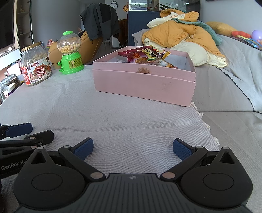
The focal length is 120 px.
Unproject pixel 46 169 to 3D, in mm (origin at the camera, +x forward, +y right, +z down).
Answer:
(50, -48, 33)

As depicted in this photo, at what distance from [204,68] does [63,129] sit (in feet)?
2.470

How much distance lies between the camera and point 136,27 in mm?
1221

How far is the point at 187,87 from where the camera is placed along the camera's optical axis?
7.39 inches

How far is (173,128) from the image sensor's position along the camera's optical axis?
0.565 ft

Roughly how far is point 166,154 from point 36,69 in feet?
1.432

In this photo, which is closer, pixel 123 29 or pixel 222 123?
pixel 222 123

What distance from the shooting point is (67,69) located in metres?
0.352

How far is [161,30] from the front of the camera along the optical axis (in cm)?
78.8

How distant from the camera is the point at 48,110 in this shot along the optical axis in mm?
205

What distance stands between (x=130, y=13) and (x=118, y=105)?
1.442m

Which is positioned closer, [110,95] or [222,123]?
[110,95]

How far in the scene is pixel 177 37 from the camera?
0.731 m

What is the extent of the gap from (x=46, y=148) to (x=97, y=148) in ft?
0.232

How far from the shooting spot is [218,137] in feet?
0.814

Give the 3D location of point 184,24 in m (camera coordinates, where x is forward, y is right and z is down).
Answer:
(0.785, 0.446, -0.744)

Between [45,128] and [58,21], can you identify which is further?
[58,21]
